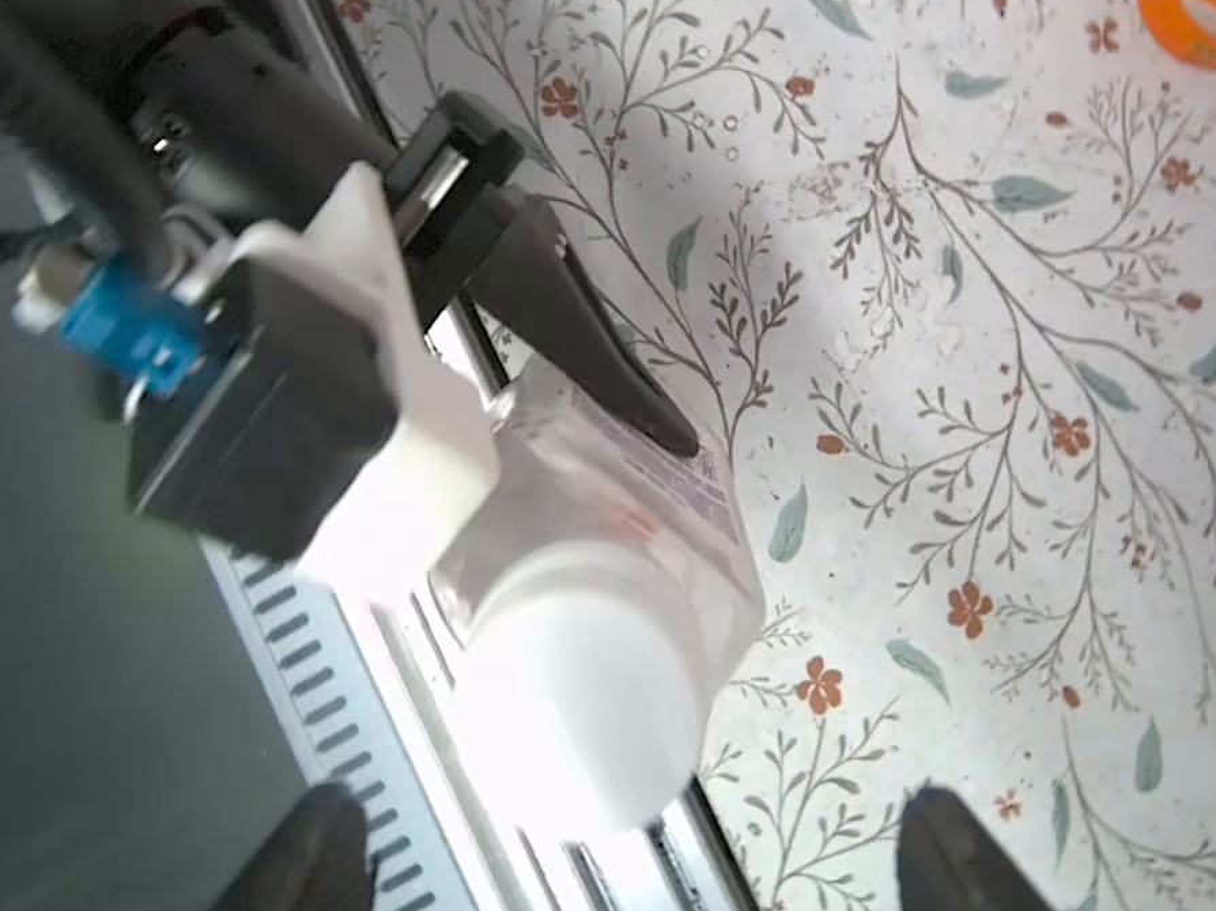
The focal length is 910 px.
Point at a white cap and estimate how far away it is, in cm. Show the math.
Position in the image: (619, 741)
Edge pixels: (455, 718), (696, 663)
Size in pixels = sqrt((696 - 455)^2 + (718 - 663)^2) = 247 px
Actual size ≈ 4.7 cm
Depth = focal length * actual size / size in pixels = 910 * 4.7 / 247 = 17.3 cm
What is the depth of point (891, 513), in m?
0.354
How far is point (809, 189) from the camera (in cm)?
36.2
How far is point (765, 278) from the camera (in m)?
0.361
